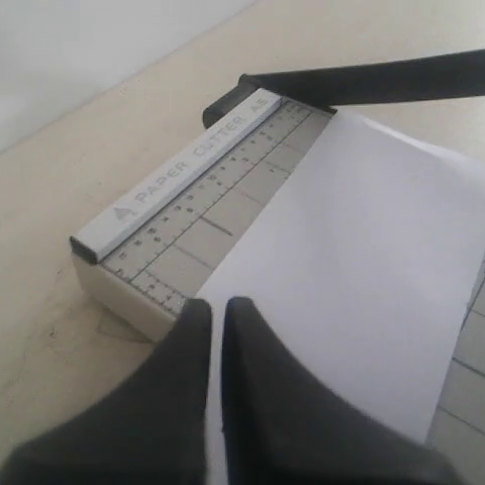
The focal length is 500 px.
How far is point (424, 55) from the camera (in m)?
0.430
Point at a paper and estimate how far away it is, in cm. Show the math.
Pixel: (367, 293)
Edges: (210, 276), (452, 354)
Size in the image = √((452 - 210)² + (354 - 276)²) = 254 px
Actual size ≈ 10.8 cm
Distance from the camera = focal length × actual size / size in the image = 500 × 10.8 / 254 = 21.3 cm
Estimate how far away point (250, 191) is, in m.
0.274
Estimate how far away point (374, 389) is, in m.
0.194
